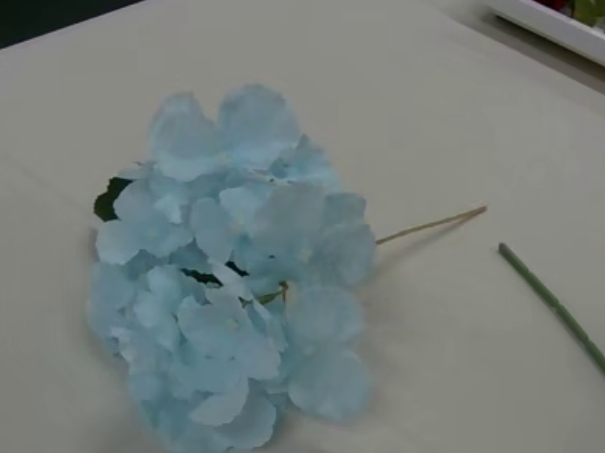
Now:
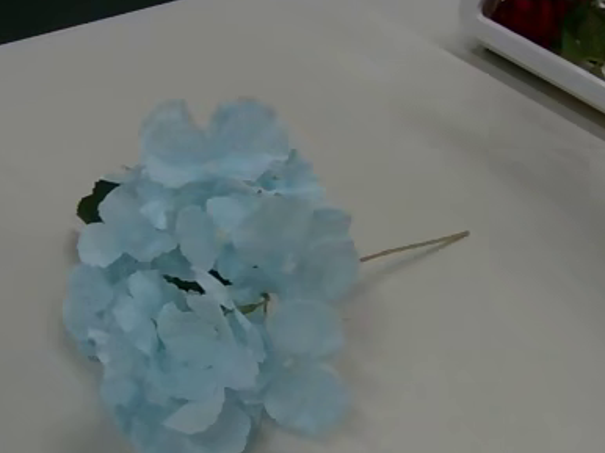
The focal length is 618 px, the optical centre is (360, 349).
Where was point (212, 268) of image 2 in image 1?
[229, 260]
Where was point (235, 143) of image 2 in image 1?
[245, 132]
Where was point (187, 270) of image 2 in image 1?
[204, 263]
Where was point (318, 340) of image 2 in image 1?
[339, 327]
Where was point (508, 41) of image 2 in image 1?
[519, 6]
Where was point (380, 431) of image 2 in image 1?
[405, 414]
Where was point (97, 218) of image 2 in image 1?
[114, 215]
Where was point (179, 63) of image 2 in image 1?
[186, 52]
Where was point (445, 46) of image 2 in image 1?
[455, 16]
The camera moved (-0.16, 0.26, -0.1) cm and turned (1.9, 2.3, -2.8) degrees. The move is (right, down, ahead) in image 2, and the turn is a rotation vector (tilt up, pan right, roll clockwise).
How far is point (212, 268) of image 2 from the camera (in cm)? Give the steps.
Match in image 1: (229, 260)
Lens distortion: small
Without the rotation = (229, 260) rotated by (-1.9, -2.3, 2.8) degrees = (208, 273)
Disparity in y = 273 - 268 = 5 px, too small to triangulate
Depth ~ 28.1 cm
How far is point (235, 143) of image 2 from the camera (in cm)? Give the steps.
Match in image 1: (245, 132)
Lens distortion: small
Without the rotation = (245, 132) rotated by (-1.9, -2.3, 2.8) degrees = (231, 147)
Disparity in x = 231 - 235 = -4 px, too small to triangulate
Depth ~ 28.1 cm
